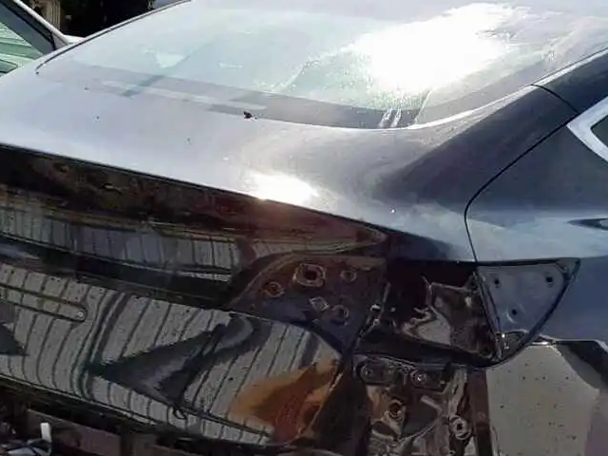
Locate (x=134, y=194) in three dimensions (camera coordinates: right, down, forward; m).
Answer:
(-0.31, -0.06, 2.42)

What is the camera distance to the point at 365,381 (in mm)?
2175

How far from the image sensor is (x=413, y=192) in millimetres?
2319

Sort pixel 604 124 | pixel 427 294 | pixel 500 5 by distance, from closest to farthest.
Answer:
1. pixel 427 294
2. pixel 604 124
3. pixel 500 5

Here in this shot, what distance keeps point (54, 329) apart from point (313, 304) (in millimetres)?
565

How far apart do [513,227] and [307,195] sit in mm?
379

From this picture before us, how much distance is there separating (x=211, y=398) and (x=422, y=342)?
409 mm

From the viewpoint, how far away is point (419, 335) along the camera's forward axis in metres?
2.18

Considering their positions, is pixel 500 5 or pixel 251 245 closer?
pixel 251 245

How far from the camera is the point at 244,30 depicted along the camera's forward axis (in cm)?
326

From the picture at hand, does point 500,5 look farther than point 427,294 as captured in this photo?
Yes

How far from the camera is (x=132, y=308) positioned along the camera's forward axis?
2414mm

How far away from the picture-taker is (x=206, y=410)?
7.59 ft

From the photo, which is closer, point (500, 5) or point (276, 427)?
point (276, 427)

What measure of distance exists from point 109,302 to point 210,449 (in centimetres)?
35

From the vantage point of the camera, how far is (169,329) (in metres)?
2.37

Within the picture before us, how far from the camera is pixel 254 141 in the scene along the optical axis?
255 cm

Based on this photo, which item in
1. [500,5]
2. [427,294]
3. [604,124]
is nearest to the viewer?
[427,294]

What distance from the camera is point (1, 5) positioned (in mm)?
5376

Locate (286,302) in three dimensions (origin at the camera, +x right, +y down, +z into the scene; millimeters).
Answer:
(-30, 132, 2264)

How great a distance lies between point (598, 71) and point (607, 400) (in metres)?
0.74

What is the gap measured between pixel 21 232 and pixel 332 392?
0.77 metres

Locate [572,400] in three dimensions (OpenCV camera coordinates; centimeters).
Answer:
(49, 31, 228)
